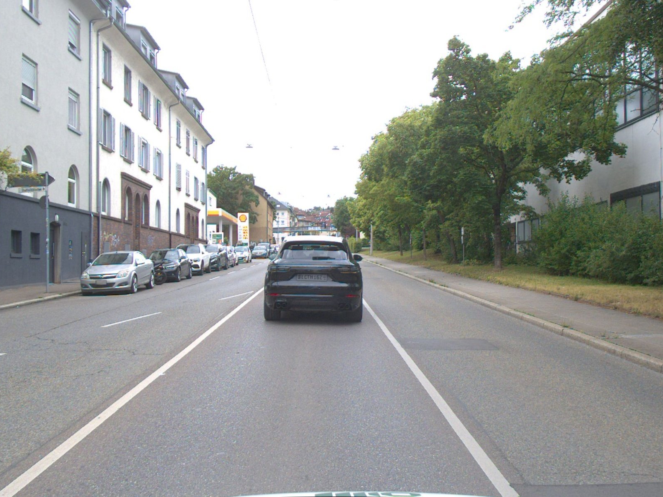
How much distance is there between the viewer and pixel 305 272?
12.4 m

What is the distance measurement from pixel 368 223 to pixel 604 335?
67.7 meters

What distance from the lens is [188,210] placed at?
52.8 metres

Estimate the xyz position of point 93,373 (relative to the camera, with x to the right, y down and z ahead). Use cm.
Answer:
(-284, 143, 801)

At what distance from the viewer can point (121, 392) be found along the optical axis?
6999 mm

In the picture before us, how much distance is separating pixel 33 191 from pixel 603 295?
57.1ft

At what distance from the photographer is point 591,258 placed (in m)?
21.7

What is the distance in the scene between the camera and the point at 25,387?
7.32 meters

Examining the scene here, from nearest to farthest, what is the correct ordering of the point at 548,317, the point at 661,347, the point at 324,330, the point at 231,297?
the point at 661,347
the point at 324,330
the point at 548,317
the point at 231,297

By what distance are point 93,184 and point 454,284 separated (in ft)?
57.1

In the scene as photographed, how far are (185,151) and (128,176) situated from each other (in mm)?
16402

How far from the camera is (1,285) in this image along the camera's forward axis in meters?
21.8

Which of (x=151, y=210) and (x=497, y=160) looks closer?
(x=497, y=160)

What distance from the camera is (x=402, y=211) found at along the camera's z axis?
53445mm

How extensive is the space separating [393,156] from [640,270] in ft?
69.2

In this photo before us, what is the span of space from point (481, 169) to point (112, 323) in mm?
20808

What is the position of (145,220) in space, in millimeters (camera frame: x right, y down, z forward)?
(-11274, -1641, 40517)

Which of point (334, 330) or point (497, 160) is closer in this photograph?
point (334, 330)

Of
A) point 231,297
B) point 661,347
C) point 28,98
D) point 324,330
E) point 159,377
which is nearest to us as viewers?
point 159,377

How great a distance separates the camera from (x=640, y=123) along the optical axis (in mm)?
26249

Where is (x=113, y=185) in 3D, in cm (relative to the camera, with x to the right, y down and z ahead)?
(-1100, -304, 3372)

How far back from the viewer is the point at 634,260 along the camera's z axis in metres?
19.6
